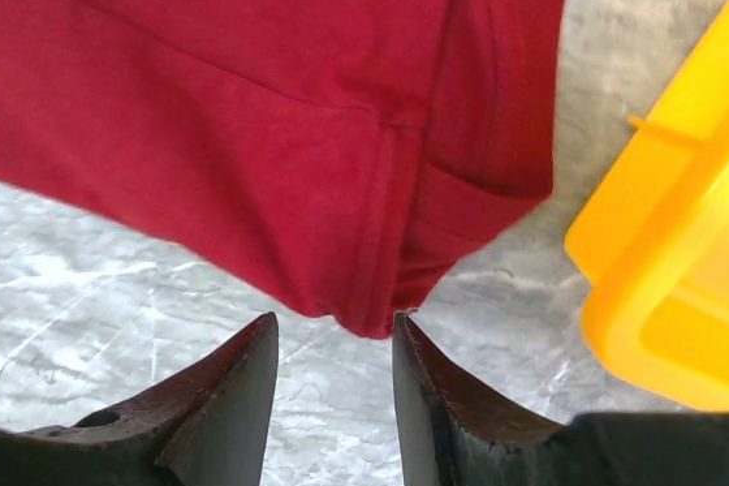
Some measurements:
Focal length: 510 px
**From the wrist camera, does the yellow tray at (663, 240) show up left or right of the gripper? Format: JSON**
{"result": "right"}

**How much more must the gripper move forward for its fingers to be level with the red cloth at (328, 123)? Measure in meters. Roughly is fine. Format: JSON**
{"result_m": 0.05}

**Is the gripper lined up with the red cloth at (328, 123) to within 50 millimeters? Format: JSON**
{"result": true}

